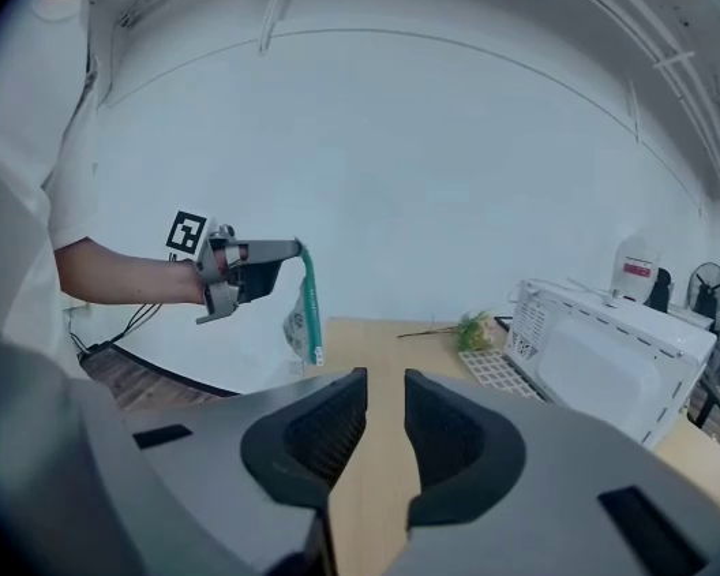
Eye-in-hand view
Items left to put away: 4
Report the depth value at the spot at (x=548, y=179). A rough figure will do. Tell me briefly.
Somewhere near 698 mm.

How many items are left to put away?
4 items

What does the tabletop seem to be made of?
It seems to be made of light-coloured wood or a wood-look board.

What's the distance to the spot at (x=379, y=98) from the camera position? A rough figure will do. Answer in a sentence.
It's roughly 686 mm from the lens.

From where this photo was taken, how far away is the spot at (x=502, y=367)? A rough figure will do. Answer in a sentence.
That's 501 mm.

Judging from the image, how far is the spot at (x=502, y=367) from the spot at (x=213, y=322)? A rough figure will do. Answer in a sentence.
The distance is about 1383 mm.

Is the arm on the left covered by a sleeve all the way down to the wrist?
No, the forearm is bare.

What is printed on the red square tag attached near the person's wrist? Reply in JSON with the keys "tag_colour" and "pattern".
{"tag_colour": "black and white, not red", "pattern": "a blocky marker code"}

